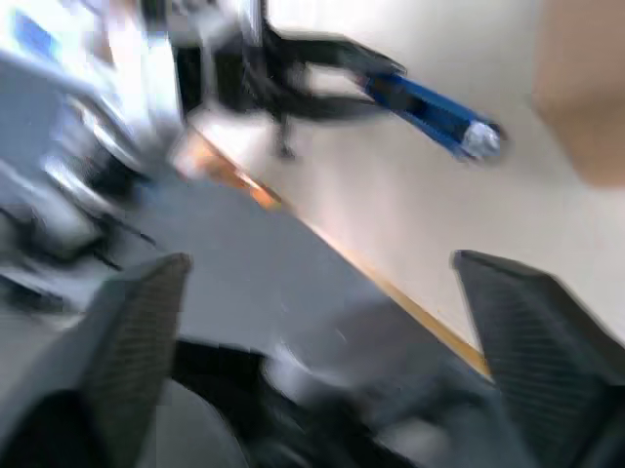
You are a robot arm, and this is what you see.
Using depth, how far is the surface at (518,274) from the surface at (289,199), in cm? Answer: 25.8 centimetres or so.
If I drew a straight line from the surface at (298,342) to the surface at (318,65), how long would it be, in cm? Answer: Approximately 27.6 centimetres.
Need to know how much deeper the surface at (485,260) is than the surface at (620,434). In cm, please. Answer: 3.3 centimetres farther.
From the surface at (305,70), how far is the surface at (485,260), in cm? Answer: That's roughly 16.9 centimetres.
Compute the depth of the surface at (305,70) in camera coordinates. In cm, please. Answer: About 21.8 centimetres.
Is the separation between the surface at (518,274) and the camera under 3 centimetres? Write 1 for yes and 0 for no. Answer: 0
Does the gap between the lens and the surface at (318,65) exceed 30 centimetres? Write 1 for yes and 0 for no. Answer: 0
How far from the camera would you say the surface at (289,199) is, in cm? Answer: 32.4 centimetres, roughly.
